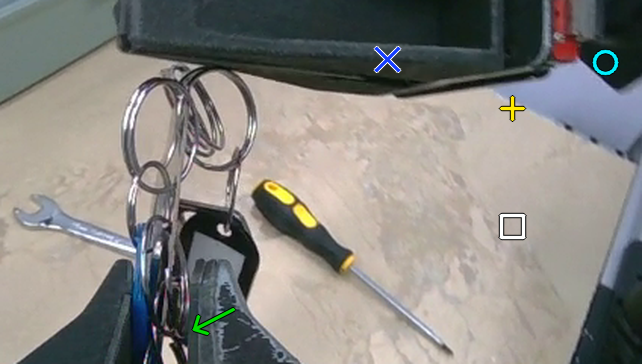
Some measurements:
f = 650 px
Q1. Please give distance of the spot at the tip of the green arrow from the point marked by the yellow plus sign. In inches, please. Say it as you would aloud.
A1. twenty-eight inches

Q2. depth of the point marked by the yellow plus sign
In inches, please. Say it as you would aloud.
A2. thirty-one inches

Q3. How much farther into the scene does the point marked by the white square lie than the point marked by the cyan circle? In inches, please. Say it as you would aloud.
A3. sixteen inches

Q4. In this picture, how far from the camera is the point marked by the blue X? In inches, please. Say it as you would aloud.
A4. five inches

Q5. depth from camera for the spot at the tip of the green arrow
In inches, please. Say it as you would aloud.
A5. four inches

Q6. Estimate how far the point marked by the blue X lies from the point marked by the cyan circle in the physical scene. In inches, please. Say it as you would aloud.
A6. five inches

